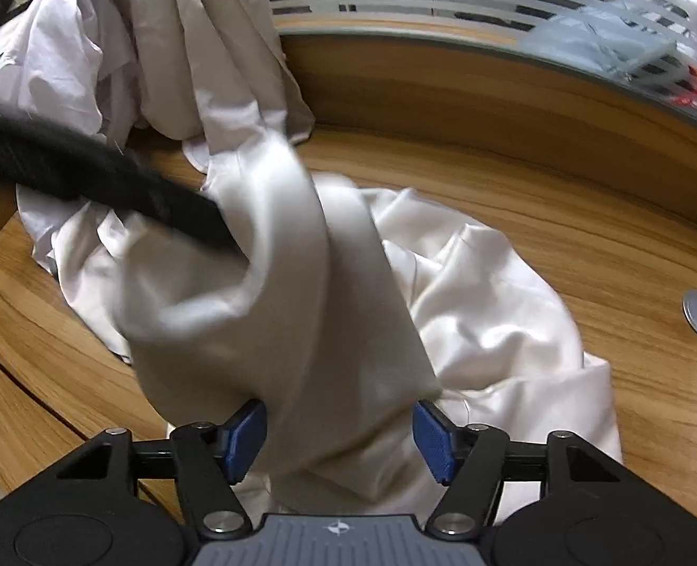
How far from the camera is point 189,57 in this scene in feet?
1.242

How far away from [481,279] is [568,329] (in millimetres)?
81

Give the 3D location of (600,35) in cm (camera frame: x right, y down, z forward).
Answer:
(25.9, -26.1, 28.0)

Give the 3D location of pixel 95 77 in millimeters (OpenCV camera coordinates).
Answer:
(-277, -236, 324)

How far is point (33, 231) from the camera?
37.0 cm

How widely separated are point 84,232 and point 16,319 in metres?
0.153

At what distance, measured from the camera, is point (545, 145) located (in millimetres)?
399

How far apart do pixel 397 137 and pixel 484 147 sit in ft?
0.346

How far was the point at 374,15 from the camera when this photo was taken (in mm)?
350

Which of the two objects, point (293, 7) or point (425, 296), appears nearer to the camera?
point (425, 296)

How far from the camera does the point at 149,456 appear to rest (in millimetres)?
77

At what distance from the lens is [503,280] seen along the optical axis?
0.301 m

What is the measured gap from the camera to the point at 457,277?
11.60 inches

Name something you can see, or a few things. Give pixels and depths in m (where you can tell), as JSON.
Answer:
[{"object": "desktop", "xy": [614, 255], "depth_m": 0.308}, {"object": "garment", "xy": [287, 319]}]

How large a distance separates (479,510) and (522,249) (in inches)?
12.05

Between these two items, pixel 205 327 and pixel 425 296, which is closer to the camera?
pixel 205 327

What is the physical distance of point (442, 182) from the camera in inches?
15.20

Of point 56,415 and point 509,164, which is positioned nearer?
point 56,415
